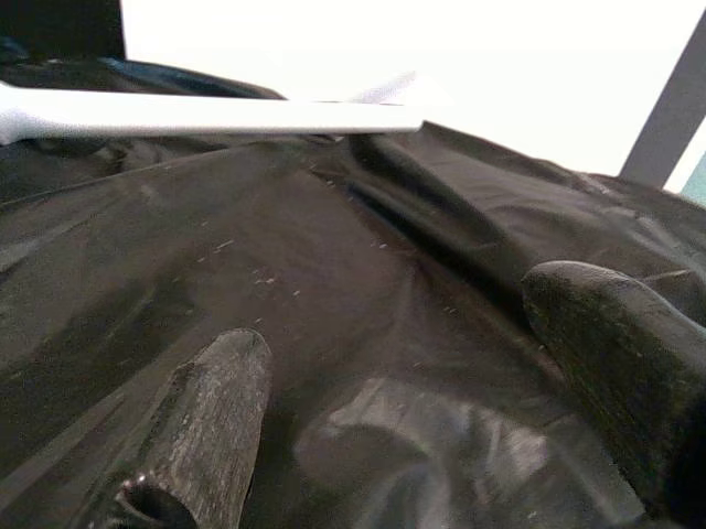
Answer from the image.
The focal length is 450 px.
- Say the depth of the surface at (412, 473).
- 4.3 in
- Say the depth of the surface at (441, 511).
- 4.1 in
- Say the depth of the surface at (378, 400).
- 5.0 in
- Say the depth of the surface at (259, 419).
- 3.4 in
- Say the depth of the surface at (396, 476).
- 4.3 in
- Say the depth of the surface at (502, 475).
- 4.5 in
